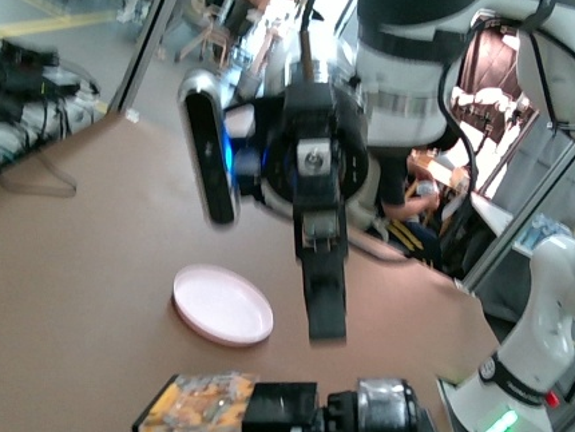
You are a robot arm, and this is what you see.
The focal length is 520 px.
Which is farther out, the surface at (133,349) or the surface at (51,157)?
surface at (51,157)

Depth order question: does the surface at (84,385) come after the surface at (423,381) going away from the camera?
No

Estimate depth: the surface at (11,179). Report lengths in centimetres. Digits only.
97.3

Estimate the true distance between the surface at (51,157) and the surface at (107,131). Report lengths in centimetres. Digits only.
27.2

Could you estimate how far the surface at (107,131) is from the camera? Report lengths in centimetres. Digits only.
137.1

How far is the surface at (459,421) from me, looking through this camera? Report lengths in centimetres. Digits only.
97.3

